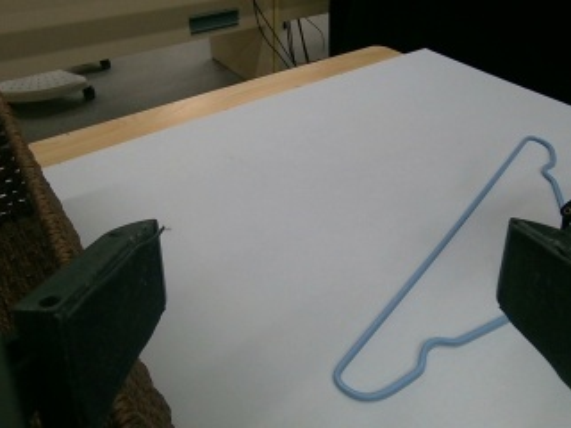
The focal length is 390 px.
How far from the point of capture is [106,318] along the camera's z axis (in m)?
0.070

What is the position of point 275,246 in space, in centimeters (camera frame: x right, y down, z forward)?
(-0.8, 2.7, 32.2)

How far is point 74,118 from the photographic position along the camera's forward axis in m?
1.566

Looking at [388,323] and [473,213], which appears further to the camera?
[473,213]

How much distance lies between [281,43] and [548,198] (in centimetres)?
150.1

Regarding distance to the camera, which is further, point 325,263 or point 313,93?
point 313,93

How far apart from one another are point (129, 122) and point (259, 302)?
337 millimetres

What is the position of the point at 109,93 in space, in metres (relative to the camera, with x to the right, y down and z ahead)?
(-0.781, -0.536, 1.725)

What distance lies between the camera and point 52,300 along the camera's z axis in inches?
2.46

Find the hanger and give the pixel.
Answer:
(448, 238)

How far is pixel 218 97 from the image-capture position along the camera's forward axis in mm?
553

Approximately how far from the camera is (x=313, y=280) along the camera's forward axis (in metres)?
0.298

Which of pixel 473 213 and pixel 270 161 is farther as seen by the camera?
pixel 270 161

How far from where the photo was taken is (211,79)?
1.842 metres

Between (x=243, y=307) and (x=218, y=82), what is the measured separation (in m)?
1.711

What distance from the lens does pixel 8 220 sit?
0.332 metres

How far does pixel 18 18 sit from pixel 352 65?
106.4 cm

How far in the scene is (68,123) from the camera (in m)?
1.535
